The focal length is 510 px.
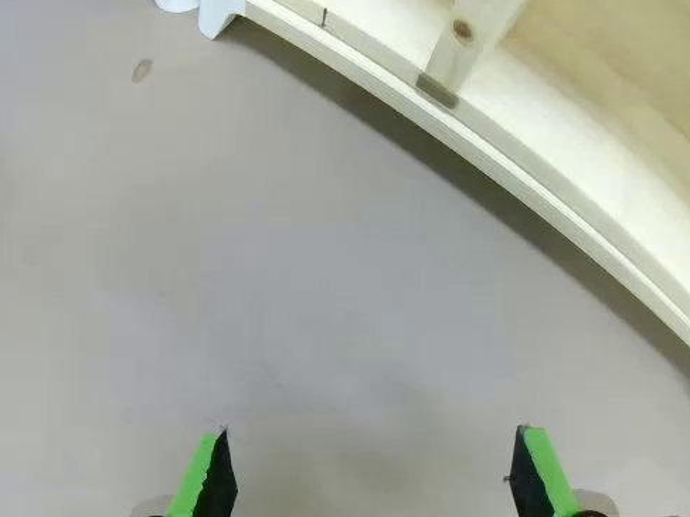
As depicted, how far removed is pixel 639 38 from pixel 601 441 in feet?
0.754

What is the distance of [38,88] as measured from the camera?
26.8 centimetres

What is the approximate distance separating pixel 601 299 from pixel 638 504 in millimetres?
128

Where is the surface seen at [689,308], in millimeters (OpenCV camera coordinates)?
(171, 21, 214)

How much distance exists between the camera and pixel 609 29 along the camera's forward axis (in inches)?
9.22

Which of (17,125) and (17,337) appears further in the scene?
(17,125)

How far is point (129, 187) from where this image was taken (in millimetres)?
259

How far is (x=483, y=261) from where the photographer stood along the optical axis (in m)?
0.269

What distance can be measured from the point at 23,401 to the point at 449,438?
0.225m

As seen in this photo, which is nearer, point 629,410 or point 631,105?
point 631,105

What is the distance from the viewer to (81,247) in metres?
0.248

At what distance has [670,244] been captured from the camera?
0.211m

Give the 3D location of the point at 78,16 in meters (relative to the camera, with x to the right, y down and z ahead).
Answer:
(-0.176, -0.164, 0.282)

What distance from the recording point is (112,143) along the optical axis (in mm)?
263

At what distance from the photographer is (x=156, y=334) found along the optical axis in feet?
0.795

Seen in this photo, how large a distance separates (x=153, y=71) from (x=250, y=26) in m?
0.064

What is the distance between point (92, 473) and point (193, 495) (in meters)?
0.163

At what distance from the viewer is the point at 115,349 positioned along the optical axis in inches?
9.38

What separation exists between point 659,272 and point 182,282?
0.235 m

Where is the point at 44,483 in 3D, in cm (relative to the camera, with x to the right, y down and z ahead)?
(-15.8, 11.4, 21.6)

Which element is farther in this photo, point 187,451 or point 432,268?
point 432,268
